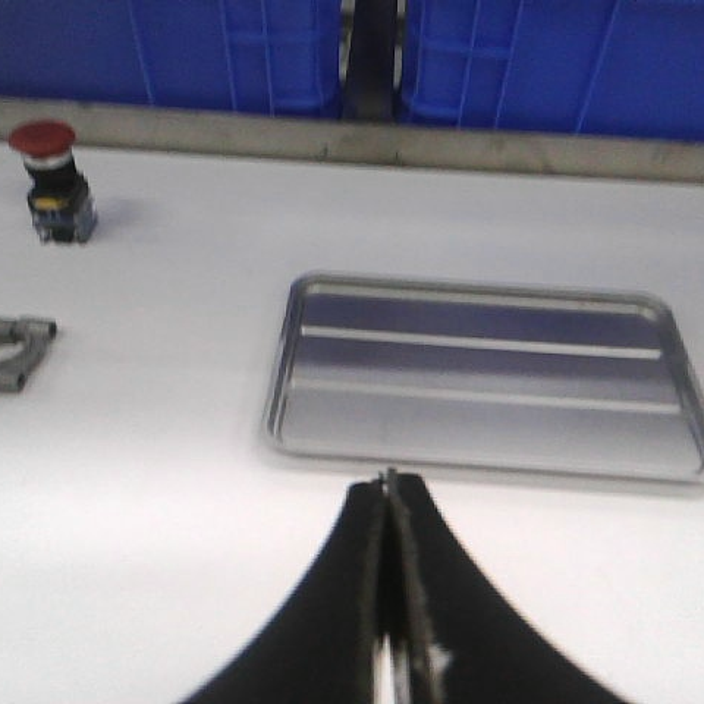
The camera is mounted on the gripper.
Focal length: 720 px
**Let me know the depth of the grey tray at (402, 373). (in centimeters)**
Roughly 40.8 centimeters

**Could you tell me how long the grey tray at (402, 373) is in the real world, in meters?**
Roughly 0.235 meters

